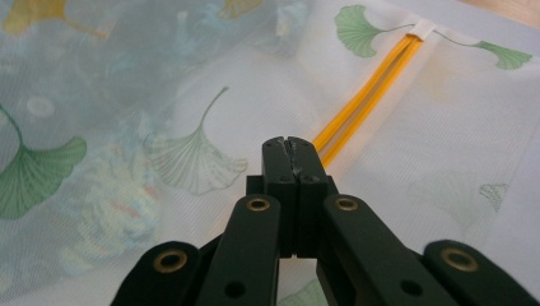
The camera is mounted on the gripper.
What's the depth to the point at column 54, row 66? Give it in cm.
16 cm
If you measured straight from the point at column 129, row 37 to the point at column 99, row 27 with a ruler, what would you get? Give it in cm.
2 cm
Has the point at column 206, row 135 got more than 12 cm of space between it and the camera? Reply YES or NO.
YES
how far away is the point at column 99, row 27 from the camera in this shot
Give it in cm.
17 cm
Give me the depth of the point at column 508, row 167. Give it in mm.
148 mm
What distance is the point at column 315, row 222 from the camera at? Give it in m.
0.08 m
